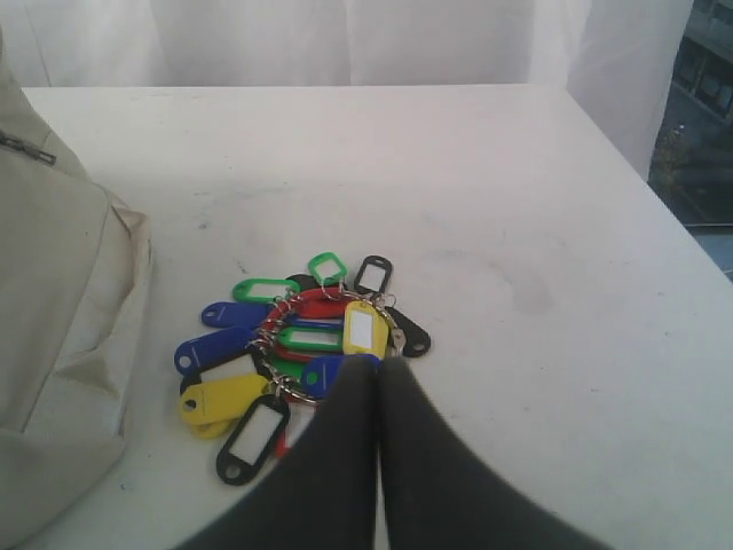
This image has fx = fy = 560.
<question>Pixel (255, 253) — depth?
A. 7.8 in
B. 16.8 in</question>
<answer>B</answer>
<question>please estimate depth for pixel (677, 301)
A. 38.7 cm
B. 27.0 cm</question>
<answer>A</answer>
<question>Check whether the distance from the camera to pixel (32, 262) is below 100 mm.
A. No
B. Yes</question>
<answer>A</answer>
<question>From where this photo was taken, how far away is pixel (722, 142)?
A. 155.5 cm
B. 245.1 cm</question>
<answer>A</answer>
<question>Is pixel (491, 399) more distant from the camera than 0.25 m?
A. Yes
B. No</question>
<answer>A</answer>
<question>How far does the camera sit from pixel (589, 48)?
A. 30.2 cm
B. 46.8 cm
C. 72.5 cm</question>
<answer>C</answer>
